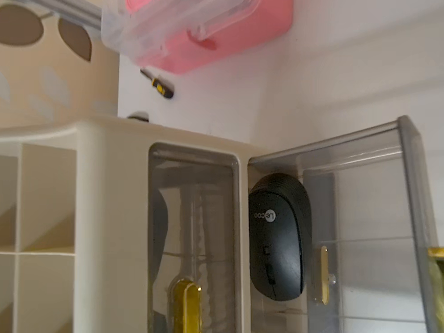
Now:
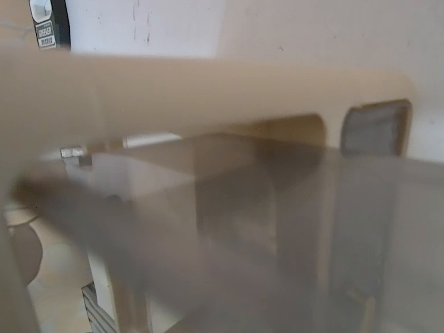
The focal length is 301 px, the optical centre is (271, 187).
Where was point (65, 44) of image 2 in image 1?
hidden
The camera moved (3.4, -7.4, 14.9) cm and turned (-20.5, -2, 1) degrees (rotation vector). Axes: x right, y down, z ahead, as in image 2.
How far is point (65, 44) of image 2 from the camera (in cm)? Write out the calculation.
Same point in image 1: hidden, so can't triangulate
Depth ≈ 35.9 cm
